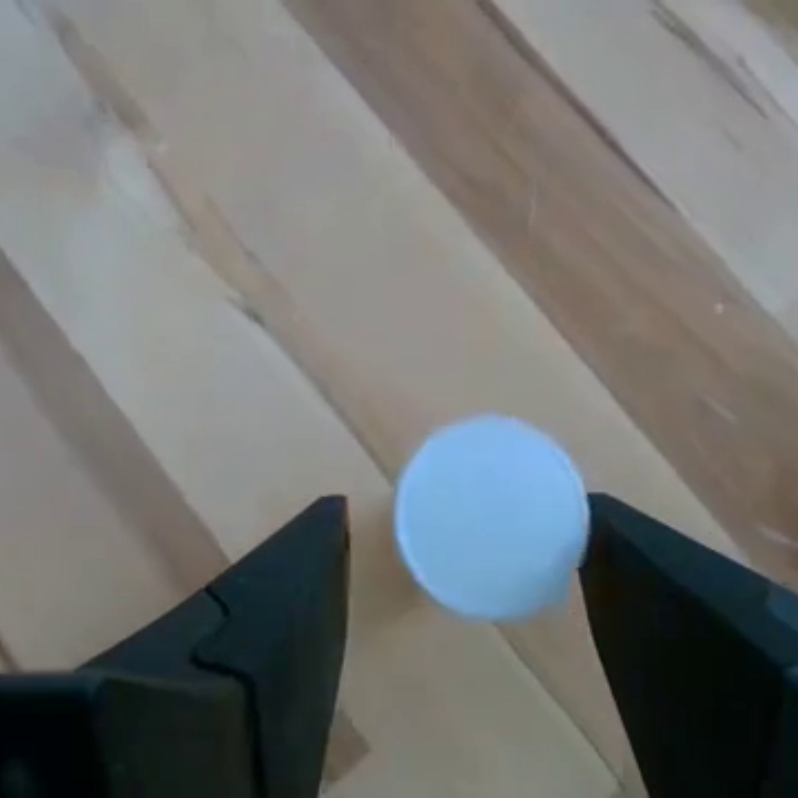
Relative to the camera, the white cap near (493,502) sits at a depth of 10 centimetres.
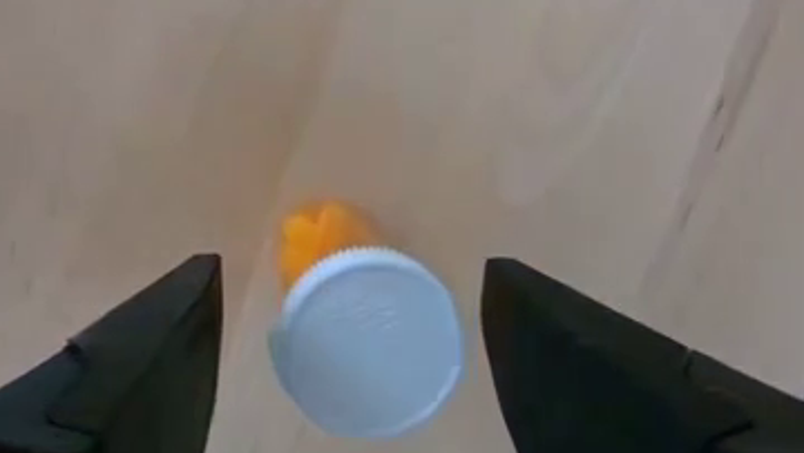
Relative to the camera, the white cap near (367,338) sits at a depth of 10 centimetres.
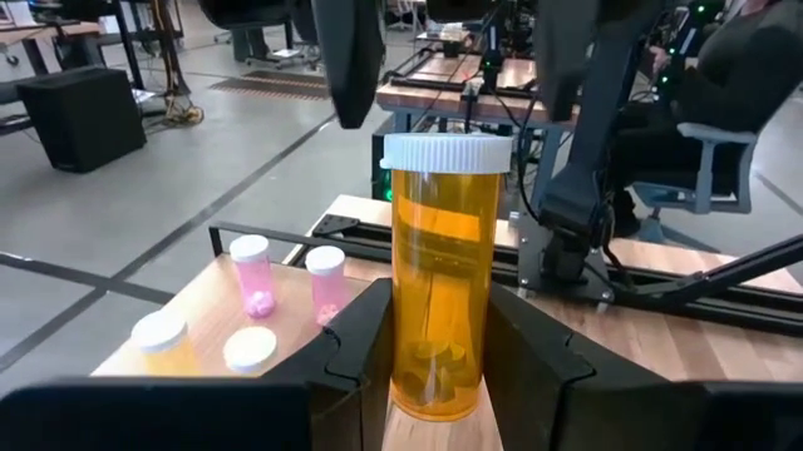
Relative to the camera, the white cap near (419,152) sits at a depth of 8 centimetres.
